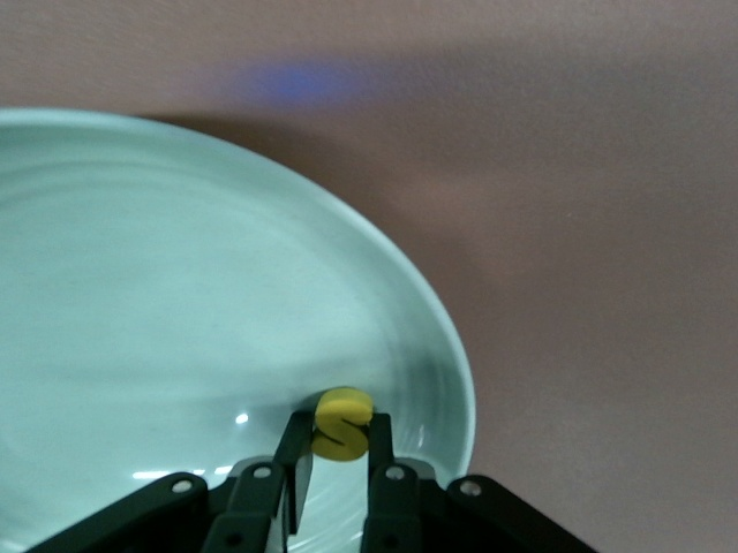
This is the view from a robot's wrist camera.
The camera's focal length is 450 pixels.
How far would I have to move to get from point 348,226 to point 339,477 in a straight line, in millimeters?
105 millimeters or so.

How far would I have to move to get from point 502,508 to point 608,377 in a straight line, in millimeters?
93 millimeters or so.

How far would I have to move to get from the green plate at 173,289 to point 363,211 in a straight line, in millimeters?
61 millimeters or so.

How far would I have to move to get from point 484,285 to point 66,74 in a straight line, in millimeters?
129 millimeters or so.

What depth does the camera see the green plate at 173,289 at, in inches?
Depth: 5.2 inches.

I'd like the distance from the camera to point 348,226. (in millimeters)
About 114 millimeters from the camera.

